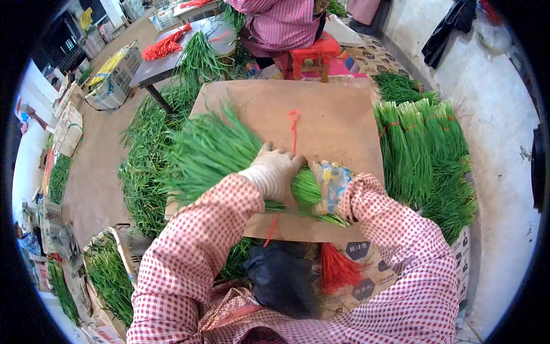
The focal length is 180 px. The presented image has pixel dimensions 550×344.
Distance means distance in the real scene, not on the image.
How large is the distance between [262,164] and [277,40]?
2.191 feet

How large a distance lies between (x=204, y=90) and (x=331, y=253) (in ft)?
2.742

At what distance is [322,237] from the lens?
1.277 ft

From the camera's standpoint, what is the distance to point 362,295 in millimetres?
633

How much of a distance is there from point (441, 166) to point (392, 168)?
0.444m

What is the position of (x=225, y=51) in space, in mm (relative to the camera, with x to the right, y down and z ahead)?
(-217, -489, 600)

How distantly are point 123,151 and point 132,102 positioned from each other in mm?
507

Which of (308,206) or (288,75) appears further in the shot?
(288,75)

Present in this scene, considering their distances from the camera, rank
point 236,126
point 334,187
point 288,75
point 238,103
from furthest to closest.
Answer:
1. point 288,75
2. point 238,103
3. point 236,126
4. point 334,187

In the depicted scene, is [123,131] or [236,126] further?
[123,131]

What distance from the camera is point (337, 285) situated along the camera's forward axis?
64.0 centimetres

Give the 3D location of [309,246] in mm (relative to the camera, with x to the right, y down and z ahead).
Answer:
(148, 353, 726)

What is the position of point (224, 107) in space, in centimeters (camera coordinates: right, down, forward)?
(-16.1, -18.6, 50.5)

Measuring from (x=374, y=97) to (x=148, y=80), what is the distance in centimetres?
139.3

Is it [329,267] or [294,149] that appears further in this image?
[329,267]

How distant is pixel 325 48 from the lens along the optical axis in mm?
699

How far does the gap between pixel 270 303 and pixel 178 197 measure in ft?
1.151

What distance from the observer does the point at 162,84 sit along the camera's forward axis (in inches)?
42.60

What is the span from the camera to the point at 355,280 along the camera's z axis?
647 mm

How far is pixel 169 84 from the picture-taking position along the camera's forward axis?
111.7 cm

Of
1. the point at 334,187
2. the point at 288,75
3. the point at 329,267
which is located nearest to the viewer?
the point at 334,187

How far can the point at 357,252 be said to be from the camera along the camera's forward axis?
70.2 centimetres

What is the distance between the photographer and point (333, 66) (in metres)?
1.083
